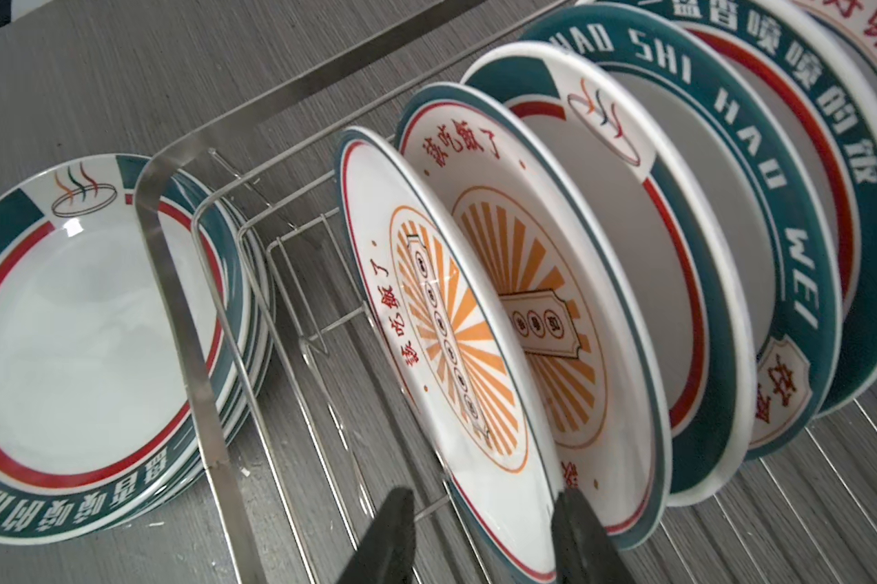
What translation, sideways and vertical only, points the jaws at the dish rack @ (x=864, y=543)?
Shift 8.0 in right and 6.3 in down.
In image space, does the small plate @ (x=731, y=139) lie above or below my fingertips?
In the image, the small plate @ (x=731, y=139) is above the fingertips.
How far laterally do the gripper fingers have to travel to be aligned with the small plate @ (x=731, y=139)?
Probably 2.9 in right.
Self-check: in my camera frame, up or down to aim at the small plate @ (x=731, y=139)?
Move the hand up.
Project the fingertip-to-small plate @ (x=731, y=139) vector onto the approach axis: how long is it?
About 2.9 in along the axis.
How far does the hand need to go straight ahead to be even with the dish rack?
3.6 in along the approach axis.
